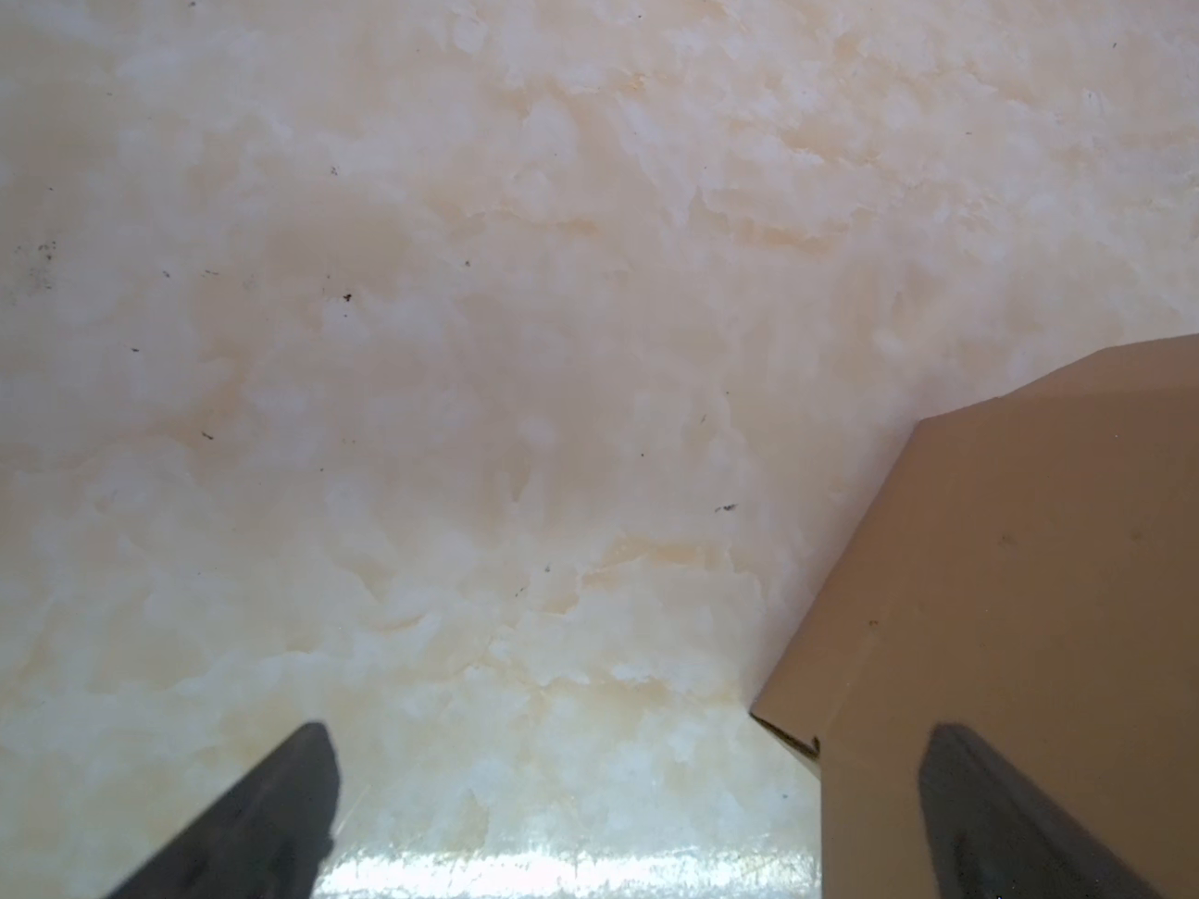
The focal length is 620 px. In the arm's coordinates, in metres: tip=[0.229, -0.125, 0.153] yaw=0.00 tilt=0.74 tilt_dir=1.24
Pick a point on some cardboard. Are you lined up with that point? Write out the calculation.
Cardboard: pixel (1190, 565)
Where the gripper would land if it went straight down: (509, 643)
Offset right in the picture ≈ 0.138 m
Offset up in the picture ≈ 0.027 m
Picture right, in the arm's axes = (cos(yaw), sin(yaw)) = (cos(0.00), sin(0.00)) = (1.000, 0.000)
Picture up, in the arm's axes = (-sin(yaw), cos(yaw)) = (0.000, 1.000)
Move = offset right × picture right + offset up × picture up = 0.138 × (1.000, 0.000) + 0.027 × (0.000, 1.000) = (0.138, 0.027) m
Target = tip + move = (0.229, -0.125) + (0.138, 0.027) = (0.367, -0.098) m
Length of the move = √(0.138² + 0.027²) = 0.141 m
Lined up (within 0.02 m)? 0.141 ≥ 0.02, so no
